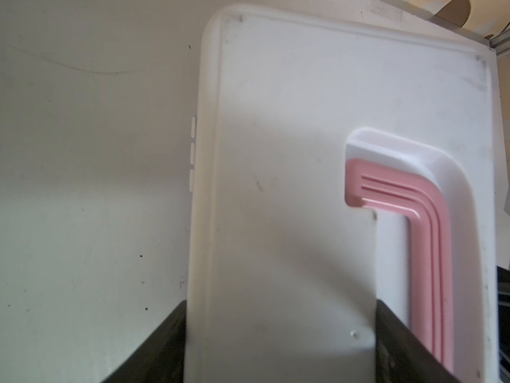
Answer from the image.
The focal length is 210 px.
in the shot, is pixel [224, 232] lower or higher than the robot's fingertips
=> Higher.
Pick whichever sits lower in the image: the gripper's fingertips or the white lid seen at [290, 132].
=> The gripper's fingertips.
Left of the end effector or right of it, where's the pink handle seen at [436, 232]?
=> Right.
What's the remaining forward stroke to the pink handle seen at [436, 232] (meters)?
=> About 0.020 m.
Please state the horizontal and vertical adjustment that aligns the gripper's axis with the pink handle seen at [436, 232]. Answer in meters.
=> 0.075 m to the right, 0.026 m up.
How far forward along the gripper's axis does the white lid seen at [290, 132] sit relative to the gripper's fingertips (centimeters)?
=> About 2.1 cm.
